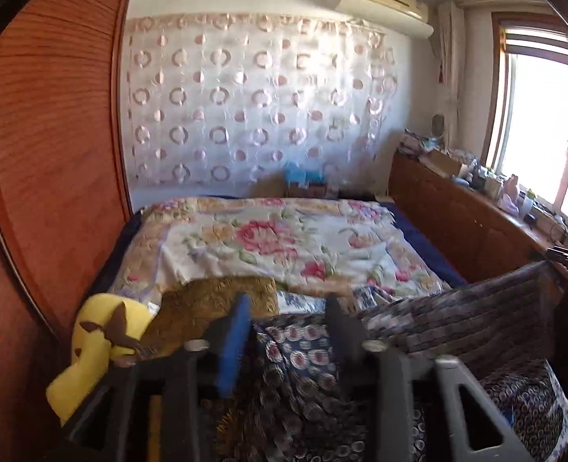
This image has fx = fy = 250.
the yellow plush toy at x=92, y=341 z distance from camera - 27.4 cm.
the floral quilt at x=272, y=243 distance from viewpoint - 98.2 cm.
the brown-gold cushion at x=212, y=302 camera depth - 28.9 cm.
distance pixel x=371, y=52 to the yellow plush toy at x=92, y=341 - 224.8 cm.
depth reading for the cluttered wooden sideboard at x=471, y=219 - 122.3 cm.
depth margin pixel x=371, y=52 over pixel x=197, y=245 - 58.5 cm.
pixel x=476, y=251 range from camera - 118.5 cm.
